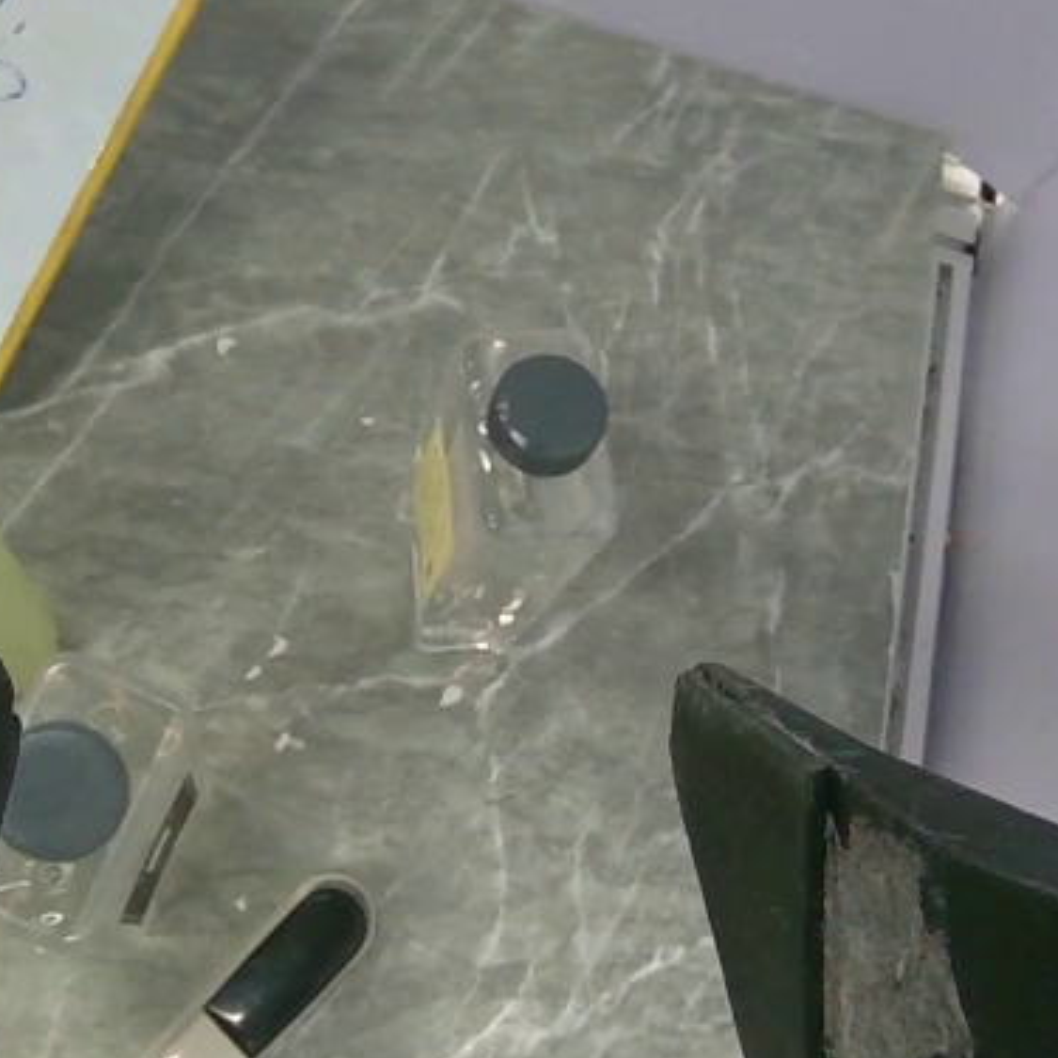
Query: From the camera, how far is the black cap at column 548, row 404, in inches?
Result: about 13.1 in
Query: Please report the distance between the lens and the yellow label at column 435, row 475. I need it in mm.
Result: about 400 mm
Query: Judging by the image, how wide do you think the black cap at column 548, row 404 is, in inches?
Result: about 1.4 in
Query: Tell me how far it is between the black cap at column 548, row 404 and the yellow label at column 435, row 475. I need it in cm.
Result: about 7.6 cm
